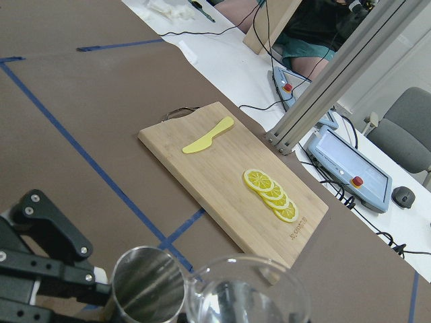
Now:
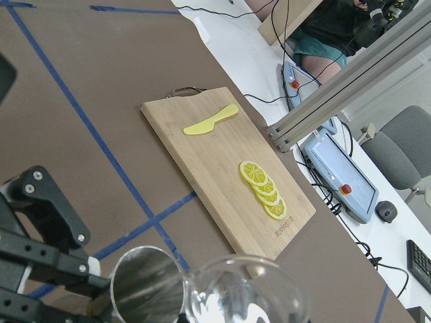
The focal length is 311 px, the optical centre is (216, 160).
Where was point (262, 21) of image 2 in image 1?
[245, 32]
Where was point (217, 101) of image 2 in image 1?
[211, 117]
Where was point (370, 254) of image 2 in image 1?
[393, 243]
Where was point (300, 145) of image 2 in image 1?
[303, 145]
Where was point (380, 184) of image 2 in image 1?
[392, 171]
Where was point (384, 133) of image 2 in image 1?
[388, 119]
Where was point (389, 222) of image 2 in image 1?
[408, 207]
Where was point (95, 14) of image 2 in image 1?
[83, 55]
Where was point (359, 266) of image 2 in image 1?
[384, 257]
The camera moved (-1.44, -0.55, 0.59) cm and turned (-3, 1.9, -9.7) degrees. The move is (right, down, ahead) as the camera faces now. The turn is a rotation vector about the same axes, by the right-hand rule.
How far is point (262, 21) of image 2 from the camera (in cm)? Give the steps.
In image 1: (245, 32)
Lens distortion: small
With the camera's turn undone = (245, 32) rotated by (3, -1.9, 9.7) degrees = (258, 19)
Shift in x = 258 - 262 = -4 px, too small to triangulate
Depth by eye ≈ 143.1 cm
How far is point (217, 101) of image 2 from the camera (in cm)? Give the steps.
In image 1: (211, 117)
Lens distortion: small
With the camera's turn undone = (211, 117) rotated by (3, -1.9, 9.7) degrees = (209, 99)
Shift in x = 209 - 217 = -8 px, too small to triangulate
Depth by eye ≈ 63.3 cm
